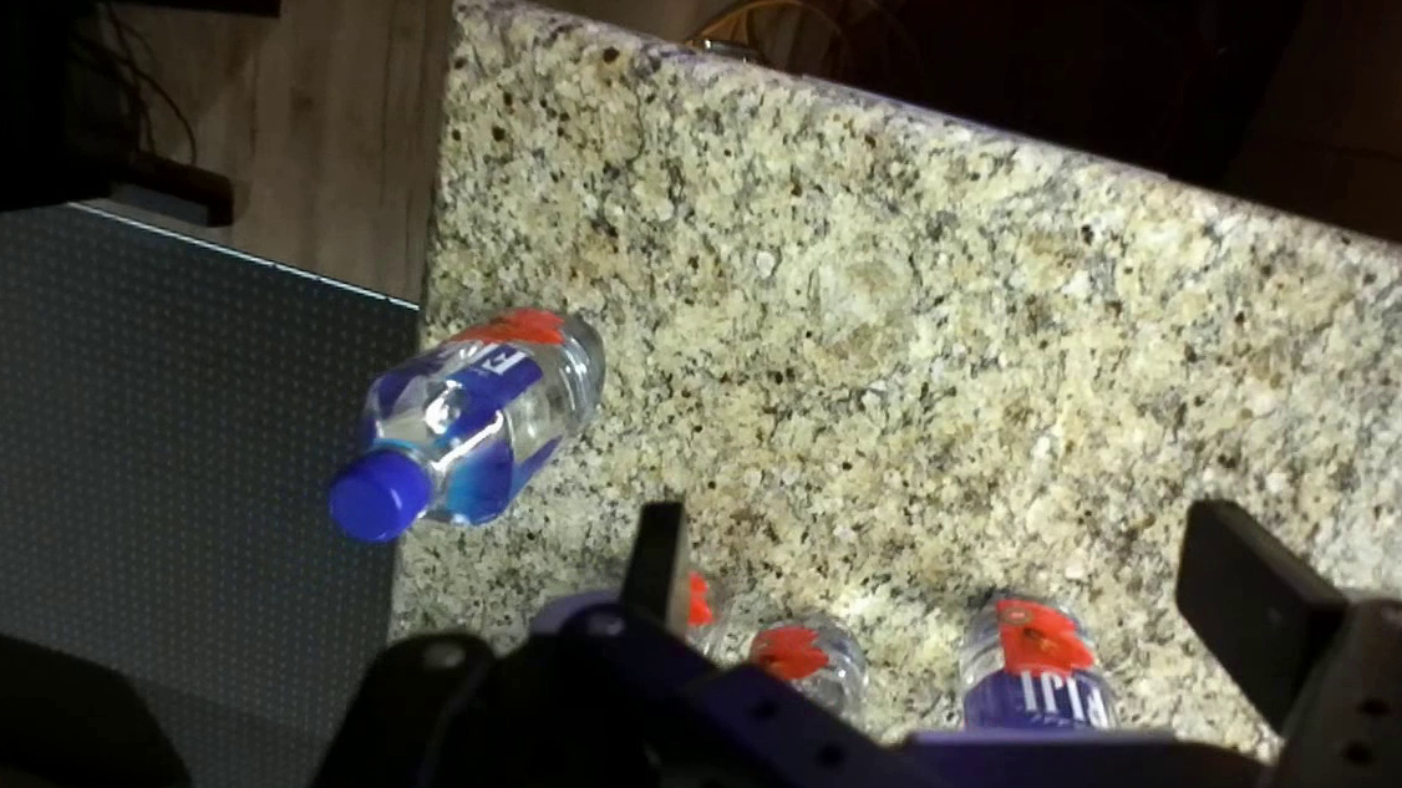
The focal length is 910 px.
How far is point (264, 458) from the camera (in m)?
1.57
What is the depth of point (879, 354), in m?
0.46
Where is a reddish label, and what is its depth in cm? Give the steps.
Pixel: (1044, 649)
Edge pixels: (1000, 635), (1079, 639)
Span in the image = √((1079 − 1000)² + (639 − 635)²) = 79 px
Actual span ≈ 4.1 cm
Depth = focal length × actual span ÷ span in the image = 910 × 4.1 ÷ 79 = 47.2 cm
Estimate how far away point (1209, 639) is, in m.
0.15
